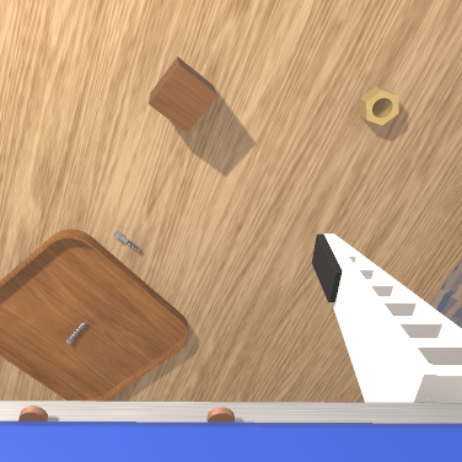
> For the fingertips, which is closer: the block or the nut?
block
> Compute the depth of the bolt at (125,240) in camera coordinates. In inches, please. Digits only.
20.3
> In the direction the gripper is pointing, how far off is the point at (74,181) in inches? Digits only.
12.5
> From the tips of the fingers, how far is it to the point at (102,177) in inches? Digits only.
13.8
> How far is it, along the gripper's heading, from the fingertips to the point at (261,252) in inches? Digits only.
12.7
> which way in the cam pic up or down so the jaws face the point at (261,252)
down
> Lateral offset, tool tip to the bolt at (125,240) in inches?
2.3 left
